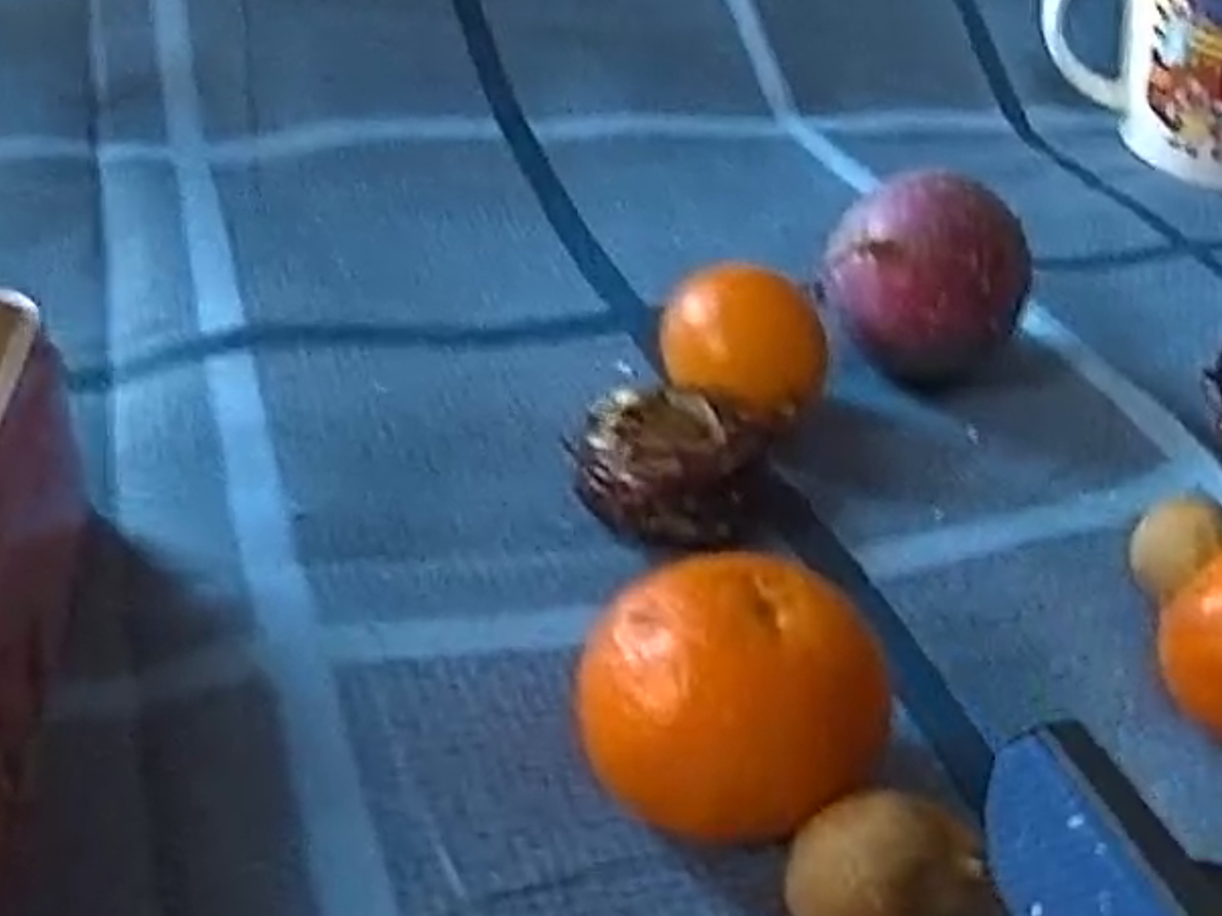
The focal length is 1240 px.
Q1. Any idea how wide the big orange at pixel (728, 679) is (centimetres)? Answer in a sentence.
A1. The span of the big orange at pixel (728, 679) from edge to edge is 4.7 cm.

